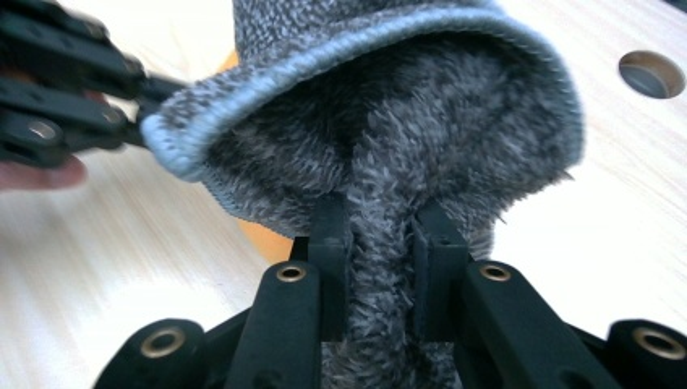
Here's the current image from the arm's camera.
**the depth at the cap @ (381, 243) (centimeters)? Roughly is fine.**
Maybe 9 cm.

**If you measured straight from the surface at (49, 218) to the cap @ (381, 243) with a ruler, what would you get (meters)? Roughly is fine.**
I'd say 0.25 m.

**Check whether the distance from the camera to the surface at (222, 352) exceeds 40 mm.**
yep

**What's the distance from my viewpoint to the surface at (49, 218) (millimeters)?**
Maybe 233 mm.

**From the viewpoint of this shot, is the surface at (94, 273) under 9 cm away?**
nope

